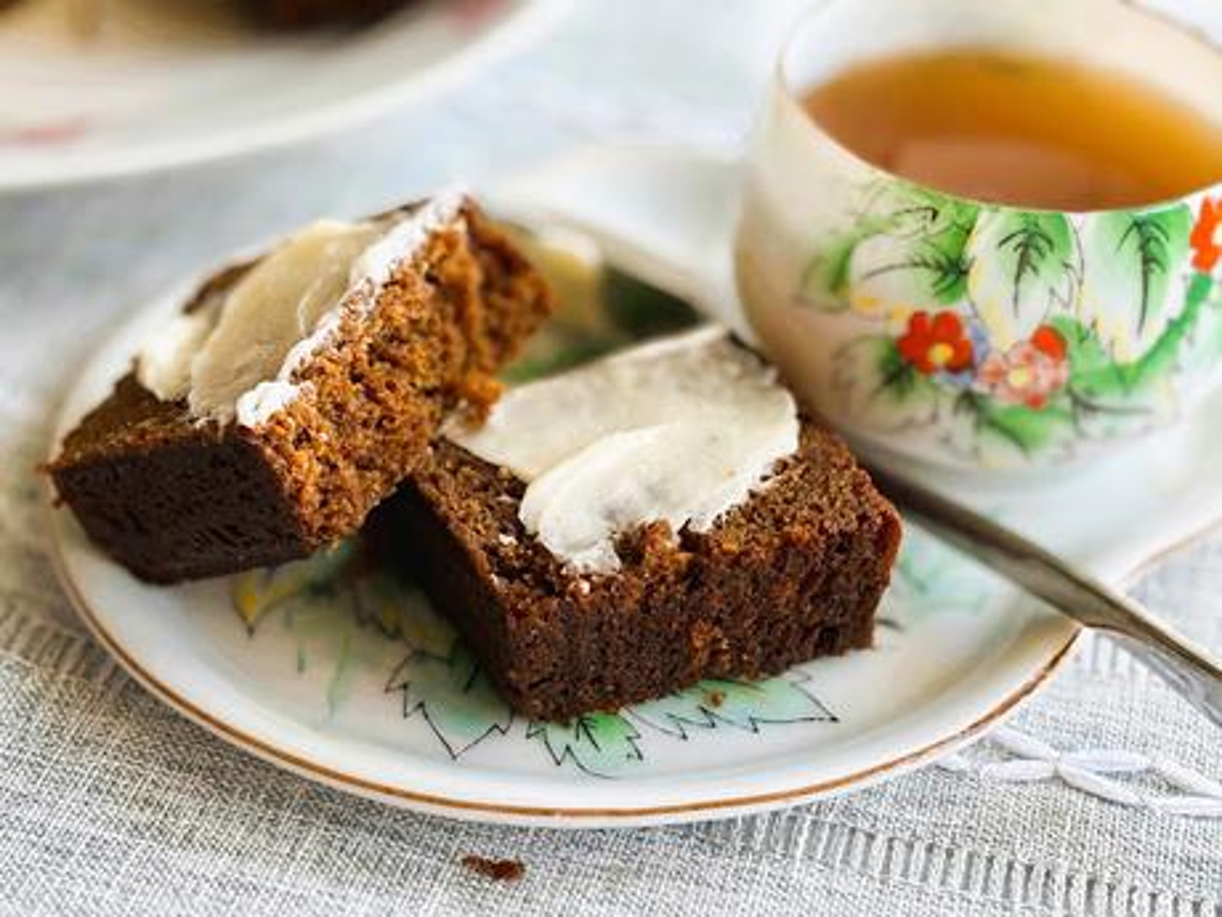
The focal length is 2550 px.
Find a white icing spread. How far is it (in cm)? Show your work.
Position in the image: (638, 442)
Edge pixels: (468, 450), (792, 402)
Size in the image = sqrt((792 - 468)^2 + (450 - 402)^2) = 328 px
True size: about 4.9 cm
Distance = focal length * true size / size in the image = 2550 * 4.9 / 328 = 38.1 cm
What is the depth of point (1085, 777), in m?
0.37
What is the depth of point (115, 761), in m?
0.37
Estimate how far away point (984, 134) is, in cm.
43.2
